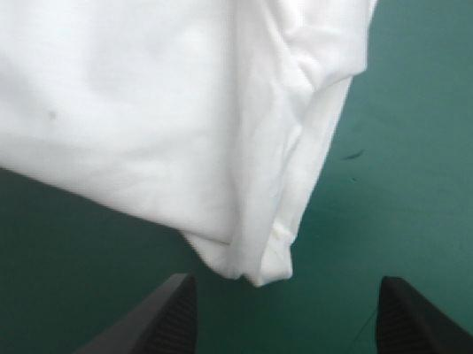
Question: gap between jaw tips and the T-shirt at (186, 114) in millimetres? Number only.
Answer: 81

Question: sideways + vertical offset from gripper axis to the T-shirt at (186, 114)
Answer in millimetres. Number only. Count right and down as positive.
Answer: -37, -43

